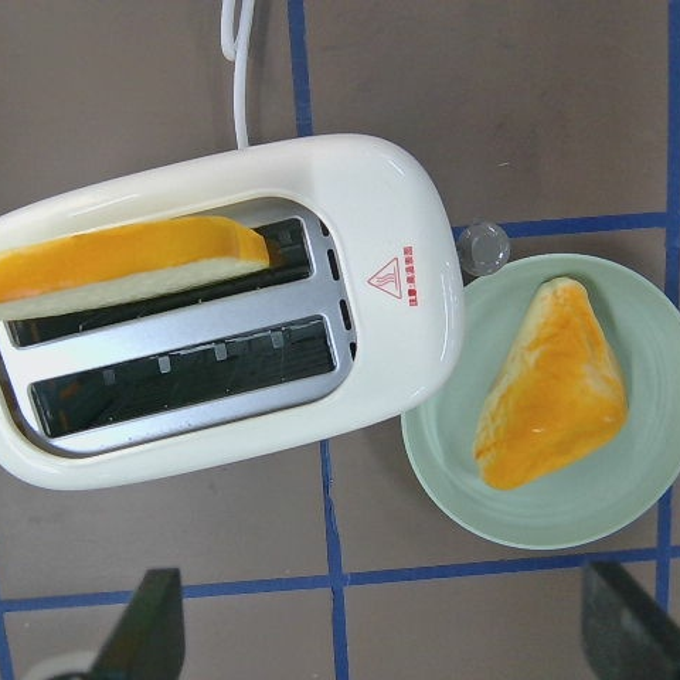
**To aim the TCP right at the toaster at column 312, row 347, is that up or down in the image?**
up

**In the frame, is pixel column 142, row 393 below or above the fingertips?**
above

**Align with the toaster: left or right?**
left

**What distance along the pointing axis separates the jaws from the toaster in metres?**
0.161 meters

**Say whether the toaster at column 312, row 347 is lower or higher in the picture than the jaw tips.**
higher

